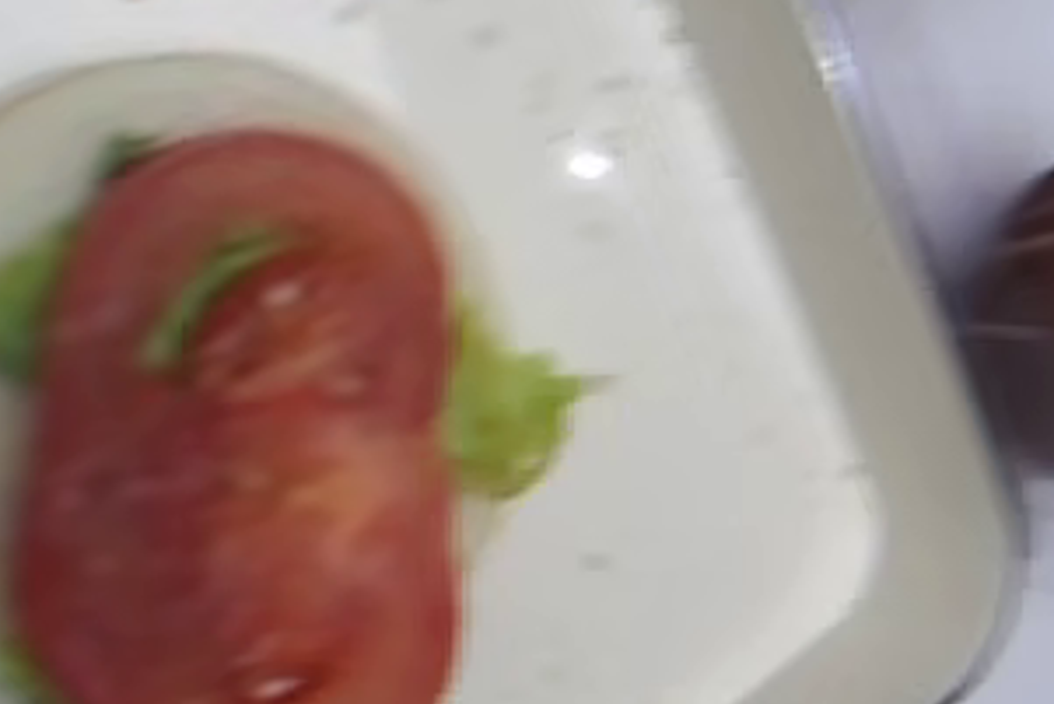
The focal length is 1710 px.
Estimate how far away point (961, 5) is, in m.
0.307
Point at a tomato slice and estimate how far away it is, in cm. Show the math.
Position in the image: (232, 579)
Opposite edges: (29, 465), (446, 465)
Apparent size = 446 - 29 = 417 px
True size ≈ 5.9 cm
Depth = focal length * true size / apparent size = 1710 * 5.9 / 417 = 24.2 cm
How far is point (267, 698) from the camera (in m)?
0.230
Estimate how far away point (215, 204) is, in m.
0.220
